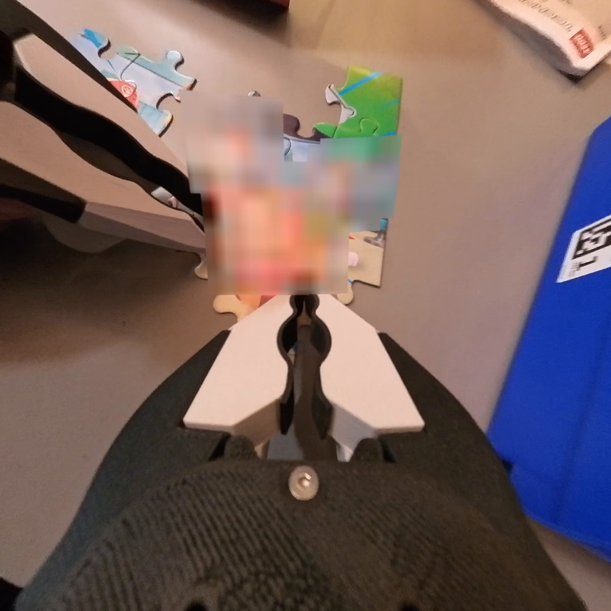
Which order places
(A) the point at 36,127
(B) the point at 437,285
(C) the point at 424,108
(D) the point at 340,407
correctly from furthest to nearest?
(C) the point at 424,108, (B) the point at 437,285, (A) the point at 36,127, (D) the point at 340,407

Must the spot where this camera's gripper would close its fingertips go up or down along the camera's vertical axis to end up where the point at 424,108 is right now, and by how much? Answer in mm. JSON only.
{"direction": "up", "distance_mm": 139}

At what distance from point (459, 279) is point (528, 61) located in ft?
0.697

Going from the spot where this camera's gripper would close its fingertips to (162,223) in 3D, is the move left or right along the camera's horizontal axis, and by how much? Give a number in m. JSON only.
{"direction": "left", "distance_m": 0.069}

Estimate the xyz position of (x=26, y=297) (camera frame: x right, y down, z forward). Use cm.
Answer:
(-16.2, -0.5, 14.8)

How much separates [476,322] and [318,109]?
0.622 feet

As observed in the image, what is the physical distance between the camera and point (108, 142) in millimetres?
124

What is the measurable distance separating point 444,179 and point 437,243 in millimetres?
53

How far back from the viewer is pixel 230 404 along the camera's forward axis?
6.9 cm

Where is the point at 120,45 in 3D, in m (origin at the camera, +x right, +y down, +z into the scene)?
(-0.135, -0.191, 0.188)

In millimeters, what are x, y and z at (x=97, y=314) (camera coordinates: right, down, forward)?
(-122, 5, 150)

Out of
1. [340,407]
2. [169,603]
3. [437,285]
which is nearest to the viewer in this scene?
[169,603]

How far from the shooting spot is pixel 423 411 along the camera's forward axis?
0.222 ft

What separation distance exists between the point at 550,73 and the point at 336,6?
188 millimetres

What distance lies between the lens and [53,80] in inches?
4.11

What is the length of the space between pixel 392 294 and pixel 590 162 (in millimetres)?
183

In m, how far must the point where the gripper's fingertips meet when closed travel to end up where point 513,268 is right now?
0.148

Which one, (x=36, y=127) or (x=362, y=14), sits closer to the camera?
(x=36, y=127)

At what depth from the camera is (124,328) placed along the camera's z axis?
15.0cm

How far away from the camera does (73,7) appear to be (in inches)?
7.50

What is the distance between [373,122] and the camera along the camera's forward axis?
0.634ft

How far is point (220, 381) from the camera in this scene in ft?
0.247

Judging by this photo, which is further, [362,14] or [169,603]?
[362,14]

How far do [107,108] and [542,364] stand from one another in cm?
25.4

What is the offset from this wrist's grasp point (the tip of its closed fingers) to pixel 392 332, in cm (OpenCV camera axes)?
(5.5, 3.1, 1.1)

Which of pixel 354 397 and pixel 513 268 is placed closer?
pixel 354 397

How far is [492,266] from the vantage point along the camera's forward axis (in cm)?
17.8
